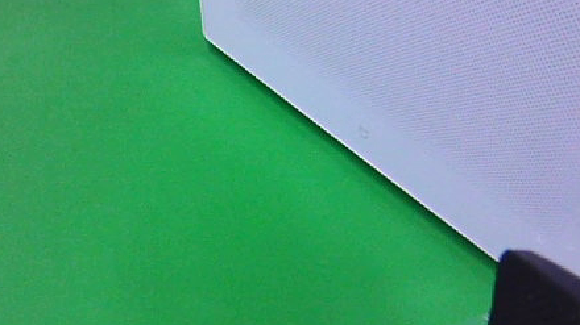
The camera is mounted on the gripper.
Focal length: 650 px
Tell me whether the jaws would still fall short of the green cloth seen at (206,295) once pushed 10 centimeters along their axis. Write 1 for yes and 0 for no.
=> 1
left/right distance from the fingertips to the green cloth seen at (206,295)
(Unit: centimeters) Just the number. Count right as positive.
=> -1.2
